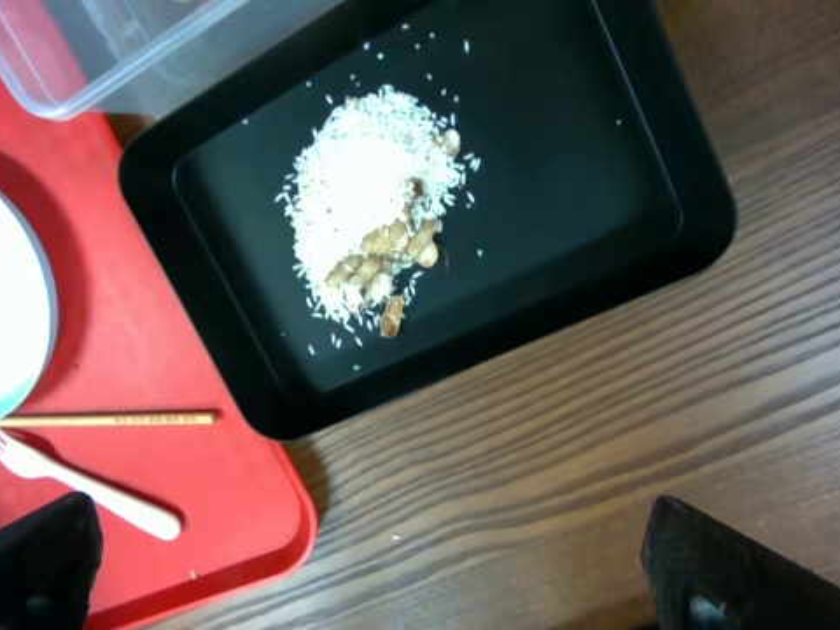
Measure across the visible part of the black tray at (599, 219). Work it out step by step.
Real span ≈ 26.9 cm
Edges: (172, 283), (677, 70)
Apparent span = √((677 − 172)² + (283 − 70)²) = 548 px
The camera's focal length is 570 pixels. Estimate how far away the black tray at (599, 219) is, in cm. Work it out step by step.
Depth = focal length × real span ÷ apparent span = 570 × 26.9 ÷ 548 = 28.0 cm
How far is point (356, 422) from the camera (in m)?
0.353
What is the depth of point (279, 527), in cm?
37.9
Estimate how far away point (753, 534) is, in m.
0.320
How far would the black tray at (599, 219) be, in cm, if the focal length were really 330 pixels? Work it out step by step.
Depth = focal length × real span ÷ apparent span = 330 × 26.9 ÷ 548 = 16.2 cm
